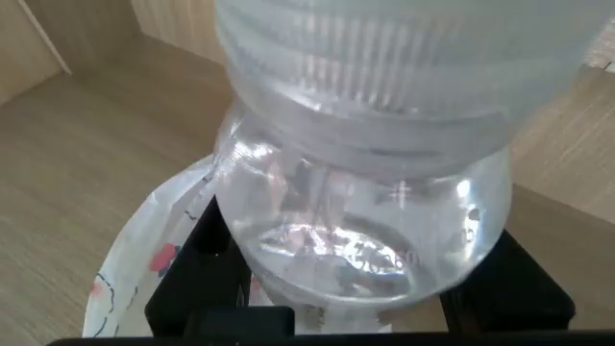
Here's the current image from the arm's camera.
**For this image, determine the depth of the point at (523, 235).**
389 mm

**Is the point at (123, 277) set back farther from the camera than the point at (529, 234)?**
nope

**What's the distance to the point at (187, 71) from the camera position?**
512 mm

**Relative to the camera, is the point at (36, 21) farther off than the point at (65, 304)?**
yep

